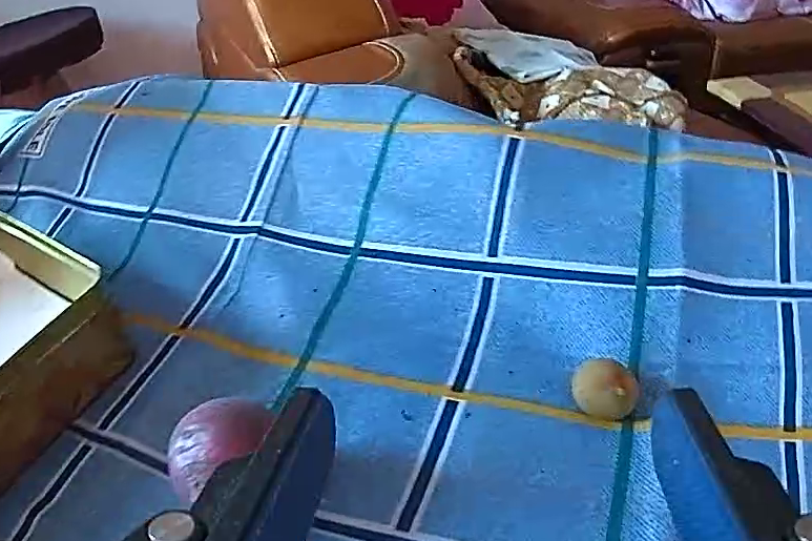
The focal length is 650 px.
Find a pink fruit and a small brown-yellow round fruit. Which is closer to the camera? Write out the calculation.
Pink fruit: at (216, 432), depth ≈ 21.2 cm
Small brown-yellow round fruit: at (601, 385), depth ≈ 27.1 cm
Comparison: 21.2 < 27.1
Answer: pink fruit
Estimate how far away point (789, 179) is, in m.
0.337
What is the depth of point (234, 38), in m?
1.402
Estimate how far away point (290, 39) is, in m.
1.173
